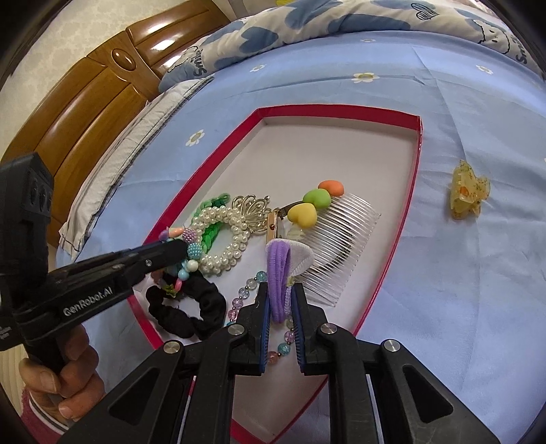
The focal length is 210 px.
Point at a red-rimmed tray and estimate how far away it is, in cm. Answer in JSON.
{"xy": [285, 148], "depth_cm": 22.5}
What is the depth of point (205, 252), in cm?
18.3
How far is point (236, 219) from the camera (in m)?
0.183
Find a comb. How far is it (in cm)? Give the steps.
Pixel: (340, 235)
Opposite edges: (303, 232), (358, 260)
Span in the image = √((358 - 303)² + (260 - 232)²) = 62 px
Actual span ≈ 4.2 cm
Depth = focal length × actual span / span in the image = 210 × 4.2 / 62 = 14.2 cm
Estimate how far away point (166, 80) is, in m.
0.649
